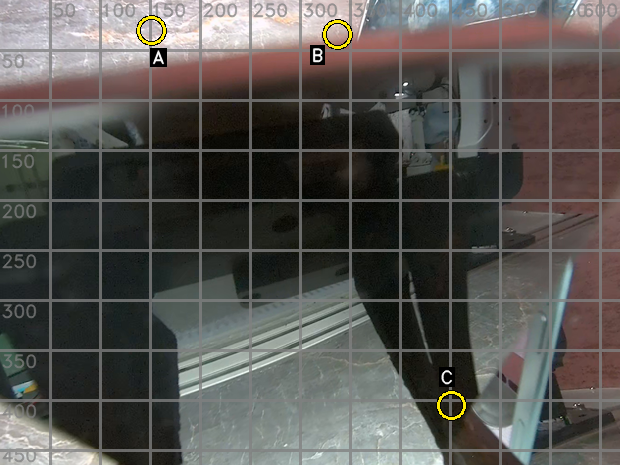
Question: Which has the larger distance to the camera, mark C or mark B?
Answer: mark B

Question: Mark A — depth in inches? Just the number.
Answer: 9.6

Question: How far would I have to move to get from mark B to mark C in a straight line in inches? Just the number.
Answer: 9.9

